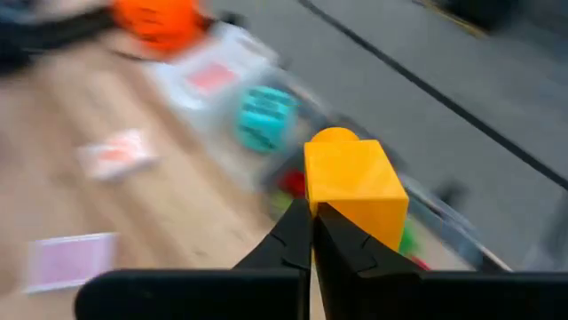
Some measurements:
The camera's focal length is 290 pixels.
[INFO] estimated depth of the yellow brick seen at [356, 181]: 10.6 centimeters
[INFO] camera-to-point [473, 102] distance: 190.8 centimeters
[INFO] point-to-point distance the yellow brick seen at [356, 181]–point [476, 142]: 199.0 centimeters
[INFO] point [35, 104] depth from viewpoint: 52.0 centimeters
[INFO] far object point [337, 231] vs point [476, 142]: Point [476, 142]
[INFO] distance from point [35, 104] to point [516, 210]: 199.4 centimeters
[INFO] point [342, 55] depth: 202.7 centimeters
